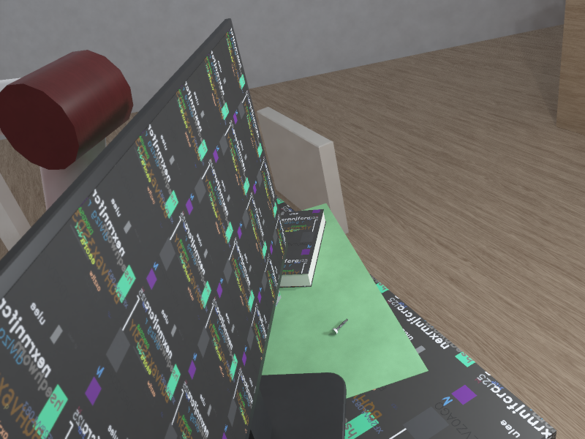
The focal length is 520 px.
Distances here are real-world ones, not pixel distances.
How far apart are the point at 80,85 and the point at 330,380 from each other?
480mm

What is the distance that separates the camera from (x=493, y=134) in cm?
258.4

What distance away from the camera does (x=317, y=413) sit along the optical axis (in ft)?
2.14

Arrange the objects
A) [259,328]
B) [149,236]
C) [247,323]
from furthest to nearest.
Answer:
[259,328] → [247,323] → [149,236]

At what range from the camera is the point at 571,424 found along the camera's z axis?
4.157 feet

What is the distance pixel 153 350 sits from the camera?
35.5cm

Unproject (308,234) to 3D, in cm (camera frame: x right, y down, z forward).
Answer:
(2.9, 2.8, 95.5)

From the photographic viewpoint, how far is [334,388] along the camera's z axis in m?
0.68

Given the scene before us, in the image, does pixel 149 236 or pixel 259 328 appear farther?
pixel 259 328

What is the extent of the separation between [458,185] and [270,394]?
178.3 cm

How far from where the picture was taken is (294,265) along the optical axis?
886 millimetres

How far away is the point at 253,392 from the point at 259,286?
124 mm

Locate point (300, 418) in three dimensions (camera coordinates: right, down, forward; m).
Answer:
(0.010, 0.250, 0.652)

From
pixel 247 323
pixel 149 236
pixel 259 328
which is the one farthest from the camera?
pixel 259 328

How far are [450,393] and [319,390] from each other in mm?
166

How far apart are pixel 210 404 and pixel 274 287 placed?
10.34 inches

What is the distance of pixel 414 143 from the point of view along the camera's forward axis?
8.794ft

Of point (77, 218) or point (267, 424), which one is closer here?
point (77, 218)

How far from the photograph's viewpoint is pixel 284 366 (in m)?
0.74

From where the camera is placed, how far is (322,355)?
2.443ft

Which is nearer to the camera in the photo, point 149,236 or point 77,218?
point 77,218

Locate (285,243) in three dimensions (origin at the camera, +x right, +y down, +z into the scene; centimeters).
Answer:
(-1.0, 3.6, 78.2)

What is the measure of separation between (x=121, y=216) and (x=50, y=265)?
0.248ft
